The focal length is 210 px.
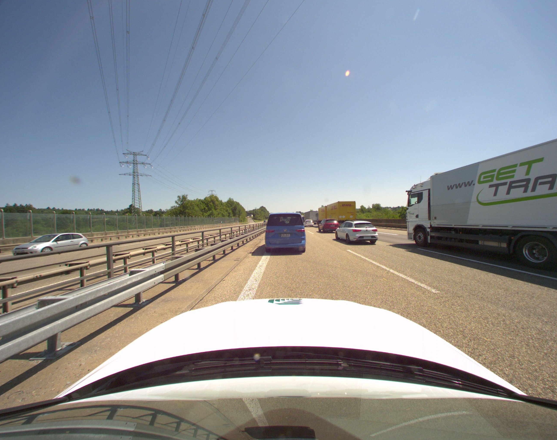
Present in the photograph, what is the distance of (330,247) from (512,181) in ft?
23.1

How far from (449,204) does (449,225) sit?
3.14 feet

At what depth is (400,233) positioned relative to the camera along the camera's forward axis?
2113 cm

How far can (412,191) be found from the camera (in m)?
12.0

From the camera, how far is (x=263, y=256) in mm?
8733

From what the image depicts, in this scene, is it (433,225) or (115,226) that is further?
(115,226)

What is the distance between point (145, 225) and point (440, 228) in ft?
134

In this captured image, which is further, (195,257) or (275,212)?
(275,212)

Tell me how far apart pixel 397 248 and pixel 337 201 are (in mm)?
19880

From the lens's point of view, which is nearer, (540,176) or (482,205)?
(540,176)

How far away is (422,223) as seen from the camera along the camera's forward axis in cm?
1109

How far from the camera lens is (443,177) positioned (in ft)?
31.3

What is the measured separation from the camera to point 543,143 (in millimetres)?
5805

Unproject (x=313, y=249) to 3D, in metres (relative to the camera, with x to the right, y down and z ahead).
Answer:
(1.75, 1.48, 10.58)

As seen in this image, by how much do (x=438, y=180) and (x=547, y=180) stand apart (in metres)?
4.16

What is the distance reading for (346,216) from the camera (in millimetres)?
29615

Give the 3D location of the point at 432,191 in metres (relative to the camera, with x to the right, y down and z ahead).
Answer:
(7.54, -1.35, 10.10)

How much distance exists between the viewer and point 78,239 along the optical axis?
16121 mm

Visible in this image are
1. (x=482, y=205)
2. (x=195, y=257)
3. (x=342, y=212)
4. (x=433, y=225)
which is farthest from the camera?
(x=342, y=212)

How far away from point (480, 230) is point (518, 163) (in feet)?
10.4

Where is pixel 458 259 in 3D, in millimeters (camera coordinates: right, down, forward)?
(6448, 1403, 7410)

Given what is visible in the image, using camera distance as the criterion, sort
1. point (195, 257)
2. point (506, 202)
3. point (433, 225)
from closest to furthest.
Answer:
point (195, 257) → point (506, 202) → point (433, 225)

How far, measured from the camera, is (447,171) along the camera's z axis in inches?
365
